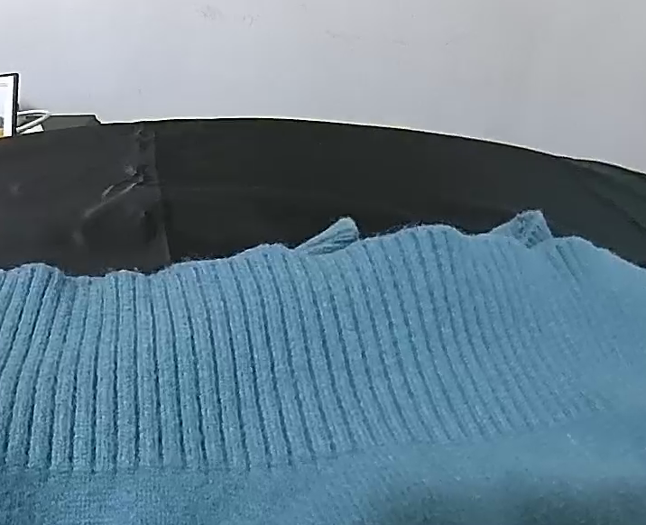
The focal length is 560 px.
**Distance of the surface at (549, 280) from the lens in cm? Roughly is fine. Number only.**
19

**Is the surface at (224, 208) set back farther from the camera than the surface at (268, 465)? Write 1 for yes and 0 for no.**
1

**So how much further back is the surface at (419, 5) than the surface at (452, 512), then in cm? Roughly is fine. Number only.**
66

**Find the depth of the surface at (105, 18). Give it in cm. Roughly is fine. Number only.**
75

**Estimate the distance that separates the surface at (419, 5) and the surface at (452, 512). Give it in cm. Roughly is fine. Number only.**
80

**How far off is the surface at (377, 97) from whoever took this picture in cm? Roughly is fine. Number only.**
85

